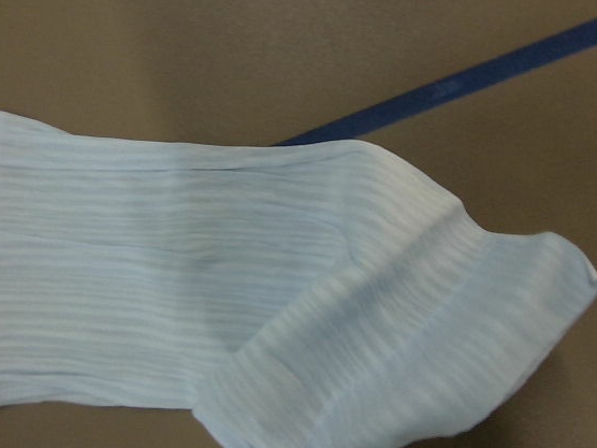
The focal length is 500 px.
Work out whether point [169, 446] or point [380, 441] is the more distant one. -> Point [169, 446]
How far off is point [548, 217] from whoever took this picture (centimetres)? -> 19.9 centimetres
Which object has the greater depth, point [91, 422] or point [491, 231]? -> Point [91, 422]
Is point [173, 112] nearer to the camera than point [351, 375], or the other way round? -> Point [351, 375]
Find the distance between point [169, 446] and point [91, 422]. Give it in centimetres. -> 4.0 centimetres
